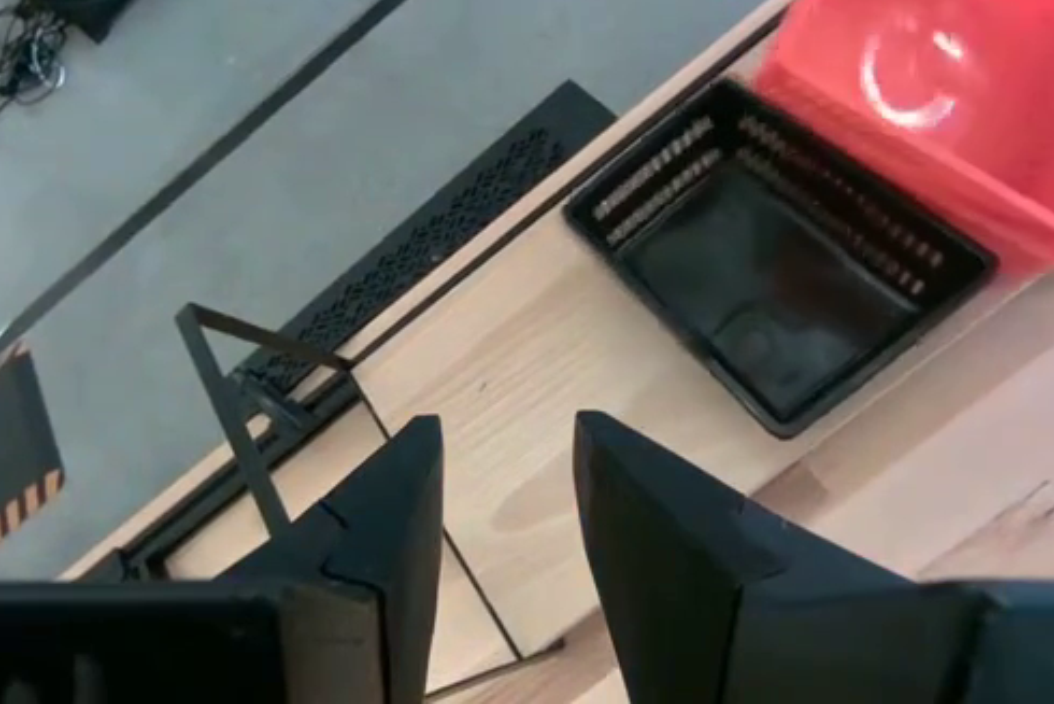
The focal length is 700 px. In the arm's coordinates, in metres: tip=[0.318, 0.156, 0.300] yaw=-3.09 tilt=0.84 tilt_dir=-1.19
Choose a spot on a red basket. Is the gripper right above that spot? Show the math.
Red basket: at (943, 61)
Spot straight below the gripper: (651, 583)
Gap right in the image ~ 0.184 m
Gap up in the image ~ 0.254 m
Image right, in the arm's axes = (cos(yaw), sin(yaw)) = (cos(-3.09), sin(-3.09)) = (-0.999, -0.052)
Image up, in the arm's axes = (-sin(yaw), cos(yaw)) = (0.052, -0.999)
Move = gap right * image right + gap up * image up = 0.184 * (-0.999, -0.052) + 0.254 * (0.052, -0.999) = (-0.171, -0.263) m
Target = tip + move = (0.318, 0.156) + (-0.171, -0.263) = (0.147, -0.107) m
Distance to move = sqrt((-0.171)**2 + (-0.263)**2) = 0.314 m
Lined up (within 0.02 m)? 0.314 >= 0.02, so no
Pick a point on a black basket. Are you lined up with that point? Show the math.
Black basket: at (790, 263)
Spot straight below the gripper: (651, 583)
Gap right in the image ~ 0.091 m
Gap up in the image ~ 0.155 m
Image right, in the arm's axes = (cos(yaw), sin(yaw)) = (cos(-3.09), sin(-3.09)) = (-0.999, -0.052)
Image up, in the arm's axes = (-sin(yaw), cos(yaw)) = (0.052, -0.999)
Move = gap right * image right + gap up * image up = 0.091 * (-0.999, -0.052) + 0.155 * (0.052, -0.999) = (-0.083, -0.160) m
Target = tip + move = (0.318, 0.156) + (-0.083, -0.160) = (0.235, -0.004) m
Distance to move = sqrt((-0.083)**2 + (-0.160)**2) = 0.180 m
Lined up (within 0.02 m)? 0.180 >= 0.02, so no
